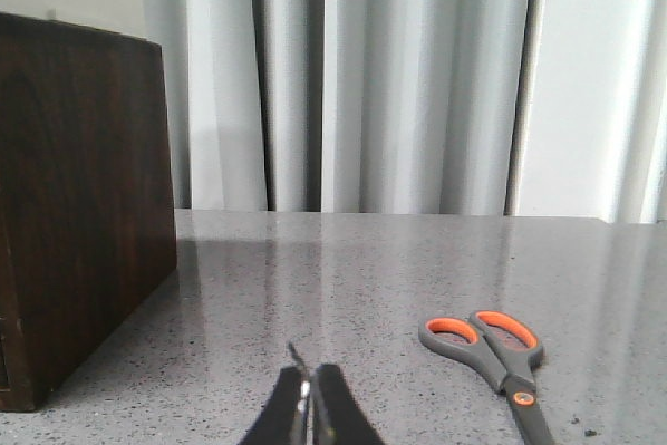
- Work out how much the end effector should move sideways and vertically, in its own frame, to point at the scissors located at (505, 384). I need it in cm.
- Right: 11.5 cm and down: 11.4 cm
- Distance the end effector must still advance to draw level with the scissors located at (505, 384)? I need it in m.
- 0.176 m
